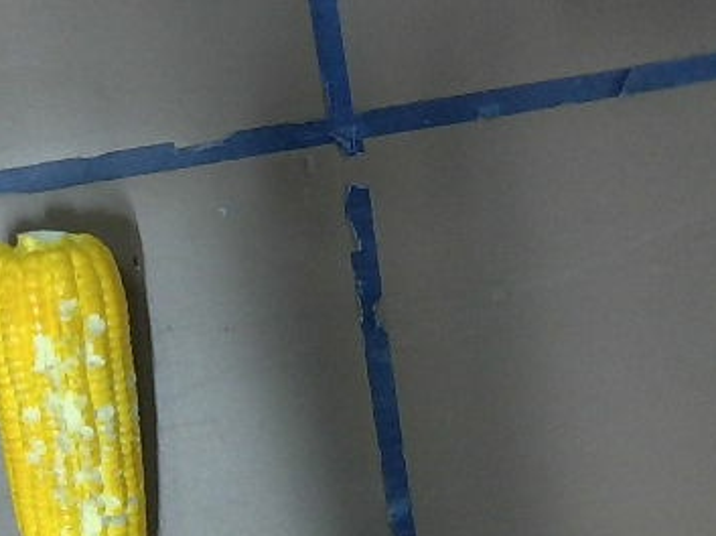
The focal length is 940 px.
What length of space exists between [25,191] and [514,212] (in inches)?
7.17

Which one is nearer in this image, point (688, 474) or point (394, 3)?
point (394, 3)

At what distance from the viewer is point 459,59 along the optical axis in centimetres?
34.7

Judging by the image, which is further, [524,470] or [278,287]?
[524,470]

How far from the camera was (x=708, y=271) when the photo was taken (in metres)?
0.378

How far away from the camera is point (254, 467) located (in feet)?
1.226

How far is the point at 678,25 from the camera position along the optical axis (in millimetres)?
354

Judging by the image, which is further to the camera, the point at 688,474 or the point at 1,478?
the point at 688,474

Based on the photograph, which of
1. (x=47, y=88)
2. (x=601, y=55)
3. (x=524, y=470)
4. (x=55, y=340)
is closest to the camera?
(x=55, y=340)

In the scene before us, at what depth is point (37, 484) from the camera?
0.315 meters

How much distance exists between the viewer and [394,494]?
0.383 meters

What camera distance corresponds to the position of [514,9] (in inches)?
13.59

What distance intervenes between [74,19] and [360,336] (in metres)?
0.157

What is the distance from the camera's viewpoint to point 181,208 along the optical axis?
0.346m

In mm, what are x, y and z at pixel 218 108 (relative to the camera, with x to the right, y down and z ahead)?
(-51, -58, 340)

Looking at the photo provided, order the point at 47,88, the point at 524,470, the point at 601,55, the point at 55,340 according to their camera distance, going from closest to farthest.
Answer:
1. the point at 55,340
2. the point at 47,88
3. the point at 601,55
4. the point at 524,470

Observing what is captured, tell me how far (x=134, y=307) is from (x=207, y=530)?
0.099m

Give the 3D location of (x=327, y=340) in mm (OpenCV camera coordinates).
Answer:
(-12, 28, 365)

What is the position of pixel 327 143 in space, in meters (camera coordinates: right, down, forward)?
(-0.011, -0.046, 0.347)

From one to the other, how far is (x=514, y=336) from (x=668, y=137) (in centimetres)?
9.2

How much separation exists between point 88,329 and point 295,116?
4.22 inches

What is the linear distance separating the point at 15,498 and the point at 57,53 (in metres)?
0.159

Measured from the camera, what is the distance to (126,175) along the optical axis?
34.1 centimetres
